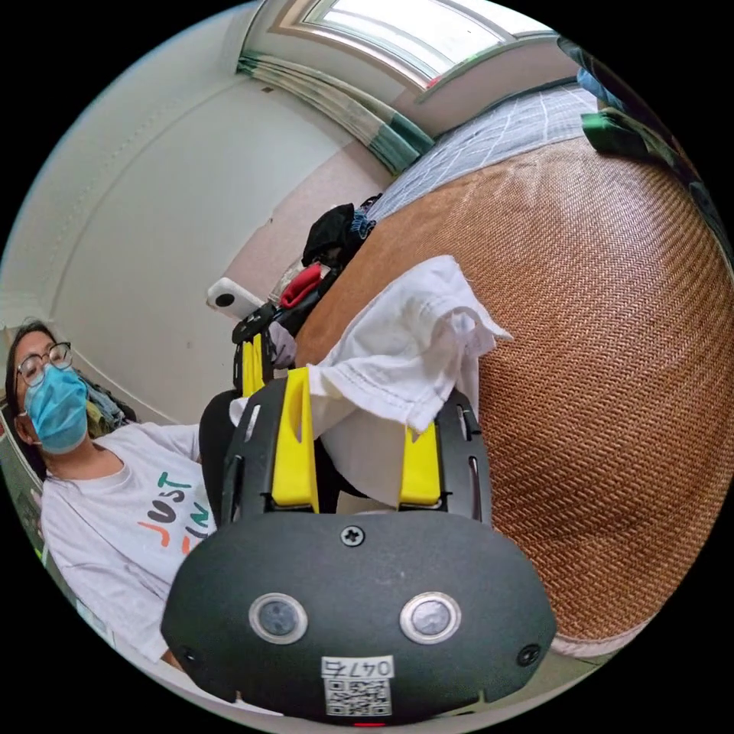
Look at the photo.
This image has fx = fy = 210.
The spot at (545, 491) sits 3.6 inches from the camera.
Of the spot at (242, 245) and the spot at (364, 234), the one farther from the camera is the spot at (242, 245).
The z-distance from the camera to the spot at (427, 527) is 1.8 inches.
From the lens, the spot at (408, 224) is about 19.7 inches away.
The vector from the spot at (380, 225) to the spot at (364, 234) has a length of 3.1 inches.
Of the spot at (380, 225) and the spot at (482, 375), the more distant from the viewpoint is the spot at (380, 225).
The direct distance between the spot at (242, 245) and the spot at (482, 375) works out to 68.6 inches.
